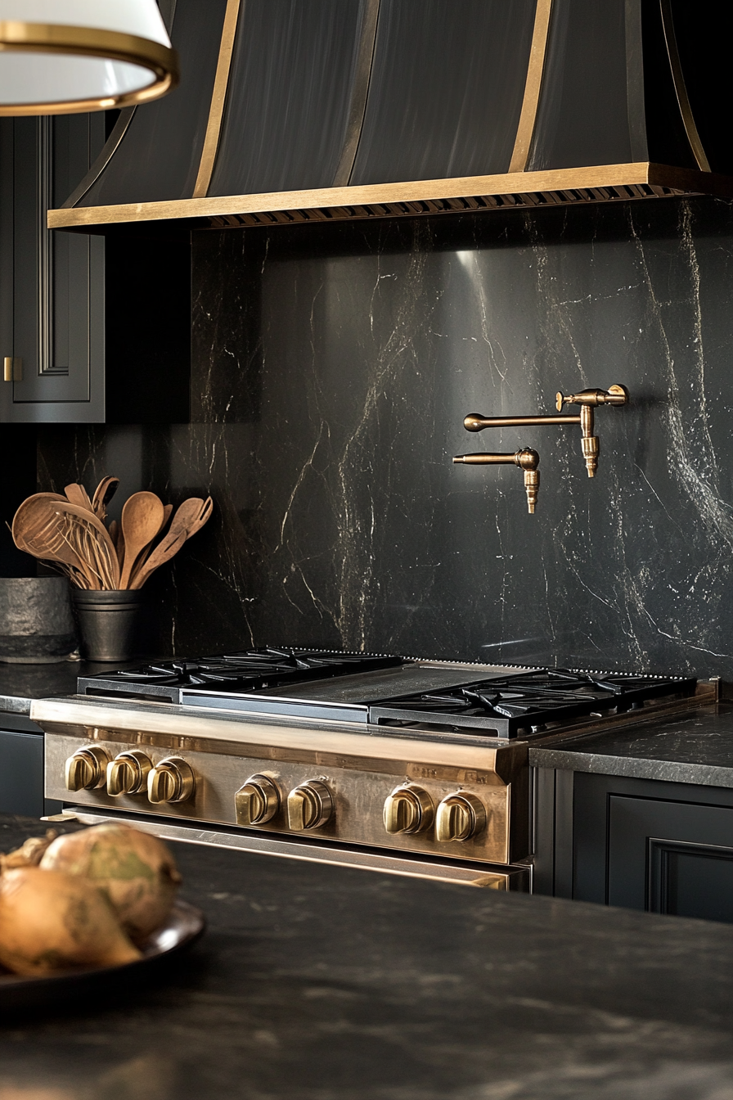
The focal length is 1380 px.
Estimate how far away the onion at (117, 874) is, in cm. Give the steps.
Edges: (57, 837), (164, 920)
True size parallel to the image plane ≈ 9.3 cm
Size in pixels = √((164 - 57)² + (920 - 837)²) = 135 px
Distance from the camera = focal length × true size / size in pixels = 1380 × 9.3 / 135 = 95.1 cm
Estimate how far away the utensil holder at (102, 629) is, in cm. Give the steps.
Edges: (106, 590), (106, 661)
True size parallel to the image plane ≈ 16.5 cm
Size in pixels = 661 - 590 = 71 px
Distance from the camera = focal length × true size / size in pixels = 1380 × 16.5 / 71 = 320.7 cm
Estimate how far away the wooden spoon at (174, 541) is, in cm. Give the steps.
Edges: (212, 500), (130, 583)
True size parallel to the image plane ≈ 27.4 cm
Size in pixels = √((212 - 130)² + (583 - 500)²) = 117 px
Distance from the camera = focal length × true size / size in pixels = 1380 × 27.4 / 117 = 323.2 cm
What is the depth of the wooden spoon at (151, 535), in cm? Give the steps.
Edges: (154, 495), (121, 586)
True size parallel to the image plane ≈ 22.9 cm
Size in pixels = √((154 - 121)² + (586 - 495)²) = 97 px
Distance from the camera = focal length × true size / size in pixels = 1380 × 22.9 / 97 = 325.8 cm
